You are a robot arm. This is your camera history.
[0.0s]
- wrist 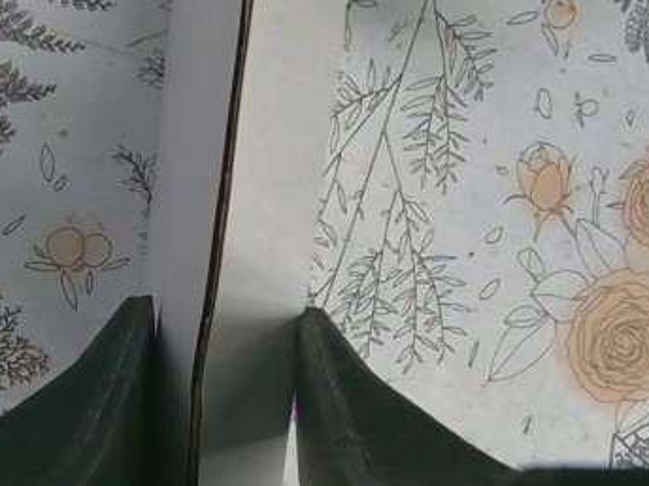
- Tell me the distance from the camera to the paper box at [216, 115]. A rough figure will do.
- 0.13 m.
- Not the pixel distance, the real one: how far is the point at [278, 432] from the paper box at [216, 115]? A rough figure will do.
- 0.05 m.
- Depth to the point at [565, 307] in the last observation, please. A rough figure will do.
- 0.25 m.
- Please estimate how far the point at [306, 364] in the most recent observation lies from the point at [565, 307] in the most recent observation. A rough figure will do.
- 0.15 m.
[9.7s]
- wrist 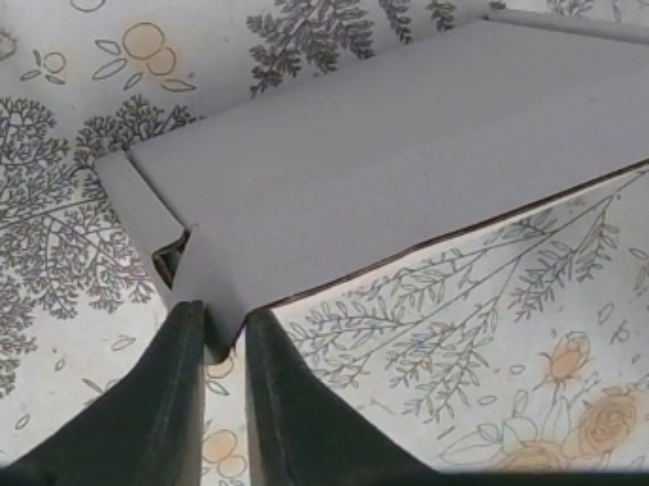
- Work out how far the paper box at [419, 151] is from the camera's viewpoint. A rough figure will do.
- 0.16 m.
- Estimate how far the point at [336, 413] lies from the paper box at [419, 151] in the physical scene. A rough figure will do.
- 0.08 m.
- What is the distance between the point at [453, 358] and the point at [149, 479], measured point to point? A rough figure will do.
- 0.23 m.
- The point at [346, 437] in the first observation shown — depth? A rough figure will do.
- 0.09 m.
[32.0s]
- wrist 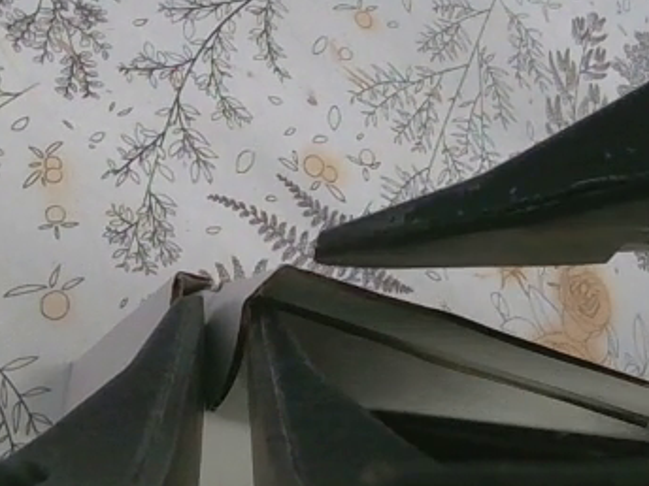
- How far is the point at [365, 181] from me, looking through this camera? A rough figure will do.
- 0.30 m.
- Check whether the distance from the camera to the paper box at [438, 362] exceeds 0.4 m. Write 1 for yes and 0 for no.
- 0
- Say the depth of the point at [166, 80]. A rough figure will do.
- 0.27 m.
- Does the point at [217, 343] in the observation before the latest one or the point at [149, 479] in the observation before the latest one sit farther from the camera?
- The point at [217, 343] in the observation before the latest one.
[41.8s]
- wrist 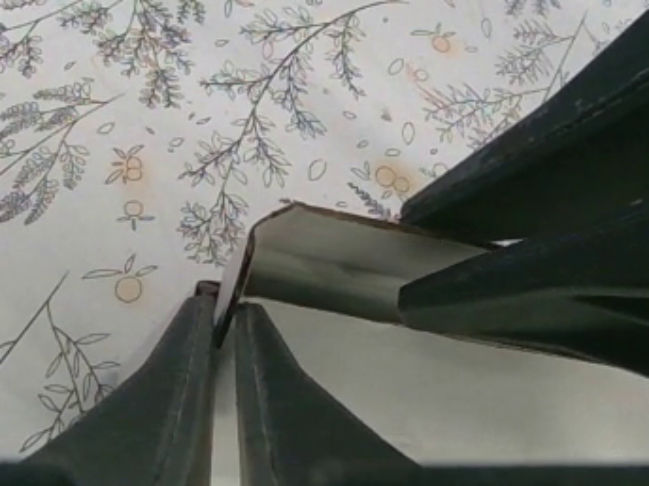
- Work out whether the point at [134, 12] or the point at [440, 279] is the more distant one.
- The point at [134, 12].
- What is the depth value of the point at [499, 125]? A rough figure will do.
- 0.33 m.
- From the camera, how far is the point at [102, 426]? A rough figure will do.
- 0.09 m.
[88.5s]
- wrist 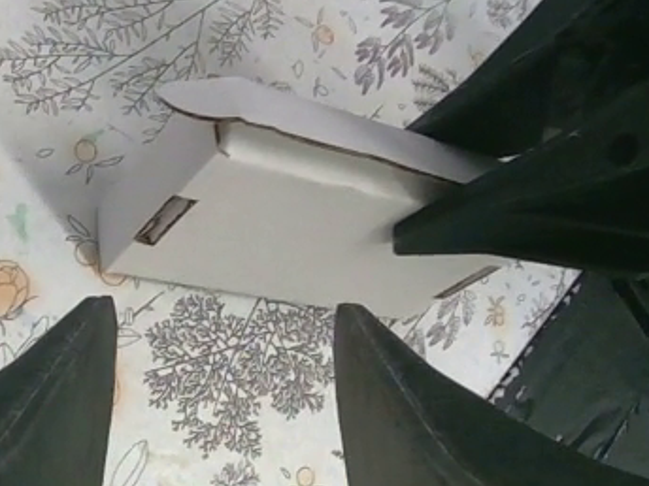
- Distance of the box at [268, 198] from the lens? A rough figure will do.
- 0.23 m.
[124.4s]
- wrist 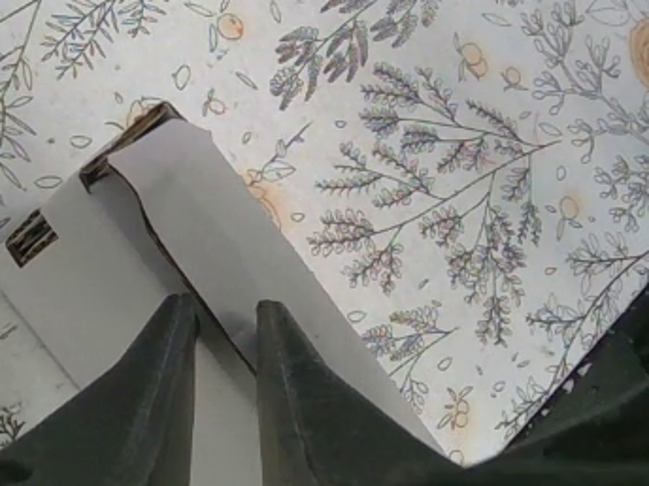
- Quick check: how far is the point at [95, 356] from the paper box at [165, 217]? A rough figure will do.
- 0.06 m.
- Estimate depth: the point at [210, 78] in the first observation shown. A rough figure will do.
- 0.14 m.
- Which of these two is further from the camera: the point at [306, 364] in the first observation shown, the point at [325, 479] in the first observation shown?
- The point at [306, 364] in the first observation shown.
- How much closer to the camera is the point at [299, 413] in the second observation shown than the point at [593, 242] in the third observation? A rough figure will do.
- 0.04 m.
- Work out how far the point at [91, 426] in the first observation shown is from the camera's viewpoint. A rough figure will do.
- 0.09 m.
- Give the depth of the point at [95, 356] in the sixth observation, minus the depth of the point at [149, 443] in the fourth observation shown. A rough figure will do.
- 0.11 m.
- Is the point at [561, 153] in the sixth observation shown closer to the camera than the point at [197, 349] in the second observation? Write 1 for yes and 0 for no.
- 0
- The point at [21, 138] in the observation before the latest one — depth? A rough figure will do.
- 0.26 m.
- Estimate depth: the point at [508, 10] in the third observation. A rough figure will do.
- 0.38 m.
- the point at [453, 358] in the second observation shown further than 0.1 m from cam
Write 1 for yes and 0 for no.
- 1
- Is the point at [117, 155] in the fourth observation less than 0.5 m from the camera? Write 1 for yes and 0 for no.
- 1
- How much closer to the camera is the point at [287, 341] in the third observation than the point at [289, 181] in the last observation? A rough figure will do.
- 0.14 m.
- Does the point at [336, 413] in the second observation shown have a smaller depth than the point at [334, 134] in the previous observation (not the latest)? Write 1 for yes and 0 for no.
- 1
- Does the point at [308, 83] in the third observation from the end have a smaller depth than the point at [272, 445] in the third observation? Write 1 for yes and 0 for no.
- 0
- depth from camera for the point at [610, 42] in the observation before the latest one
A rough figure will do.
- 0.24 m.
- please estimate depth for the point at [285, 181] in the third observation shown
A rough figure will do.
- 0.28 m.
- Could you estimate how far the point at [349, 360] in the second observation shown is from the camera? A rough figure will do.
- 0.28 m.
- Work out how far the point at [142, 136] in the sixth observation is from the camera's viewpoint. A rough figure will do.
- 0.15 m.
